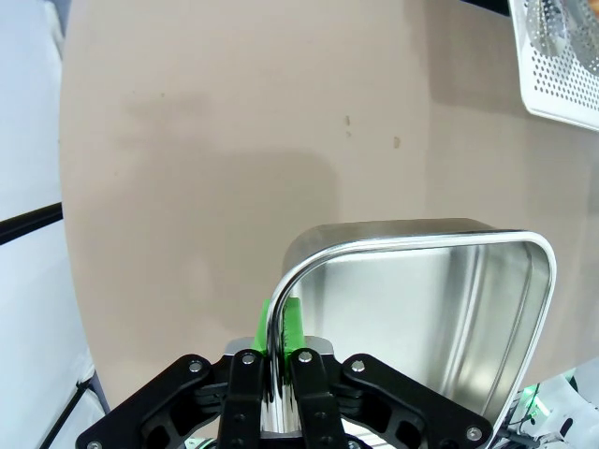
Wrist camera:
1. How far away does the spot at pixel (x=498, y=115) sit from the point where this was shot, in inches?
Its depth is about 13.9 in.
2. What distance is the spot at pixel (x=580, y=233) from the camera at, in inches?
Close to 16.3 in.
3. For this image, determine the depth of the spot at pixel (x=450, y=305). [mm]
177 mm or so.
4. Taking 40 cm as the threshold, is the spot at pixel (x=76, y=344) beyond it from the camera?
Yes.
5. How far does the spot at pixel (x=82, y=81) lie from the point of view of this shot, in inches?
Its depth is about 11.3 in.
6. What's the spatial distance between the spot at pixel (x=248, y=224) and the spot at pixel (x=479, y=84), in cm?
Straight line: 31.6 cm.
